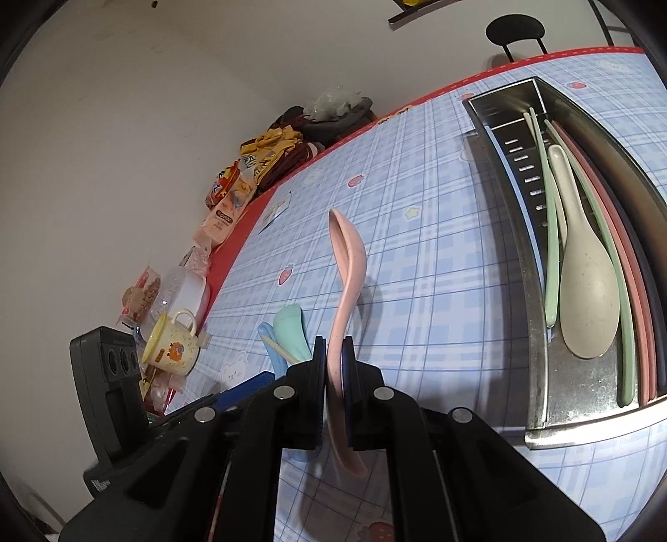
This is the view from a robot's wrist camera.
nearer the camera, point (145, 287) or point (394, 274)	Point (394, 274)
range to point (389, 292)	0.188 meters
closest to lens, point (282, 363) or point (319, 217)	Point (282, 363)
point (149, 219) depth estimate	0.673 meters
3D distance between point (389, 292) and point (142, 161)	0.940 meters
lens-to-point (142, 161) distance	0.647 meters
point (149, 219) distance from point (394, 274)	0.825 meters
